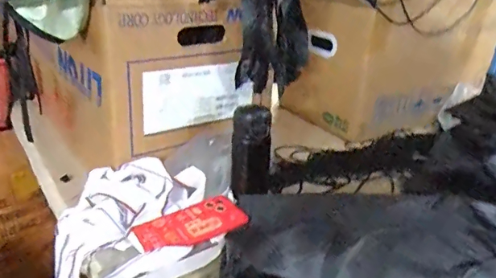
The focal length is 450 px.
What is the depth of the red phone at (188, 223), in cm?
66.8
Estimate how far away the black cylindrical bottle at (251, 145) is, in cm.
72.7
